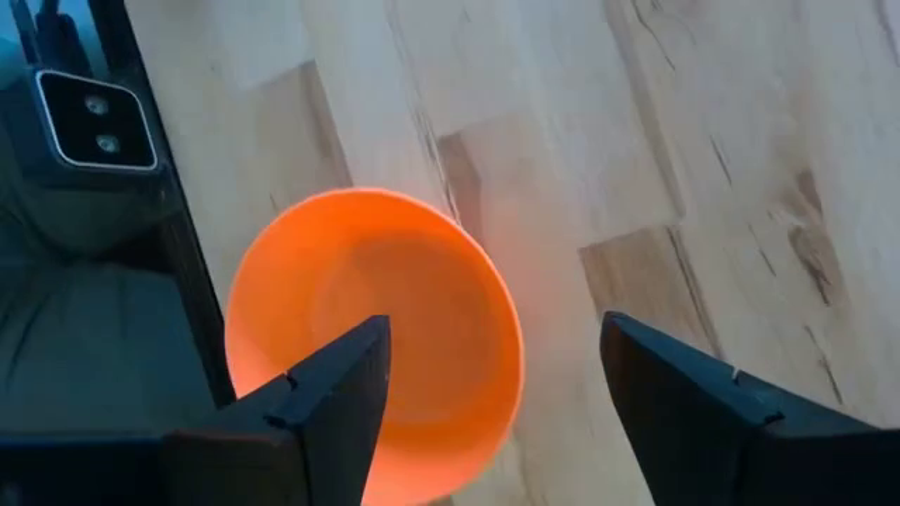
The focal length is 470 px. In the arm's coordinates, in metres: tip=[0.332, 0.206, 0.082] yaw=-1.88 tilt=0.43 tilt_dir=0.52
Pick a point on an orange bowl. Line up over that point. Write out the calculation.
Orange bowl: pixel (360, 255)
Spot straight below the gripper: (552, 285)
Gap right in the picture ≈ -0.083 m
Gap up in the picture ≈ 0.011 m
Picture right, in the arm's axes = (cos(yaw), sin(yaw)) = (cos(-1.88), sin(-1.88)) = (-0.304, -0.953)
Picture up, in the arm's axes = (-sin(yaw), cos(yaw)) = (0.953, -0.304)
Move = gap right × picture right + gap up × picture up = -0.083 × (-0.304, -0.953) + 0.011 × (0.953, -0.304) = (0.036, 0.076) m
Goal = tip + move = (0.332, 0.206) + (0.036, 0.076) = (0.368, 0.282) m
Distance to move = √(0.036² + 0.076²) = 0.084 m
Lined up before moving (within 0.02 m)? 0.084 ≥ 0.02, so no
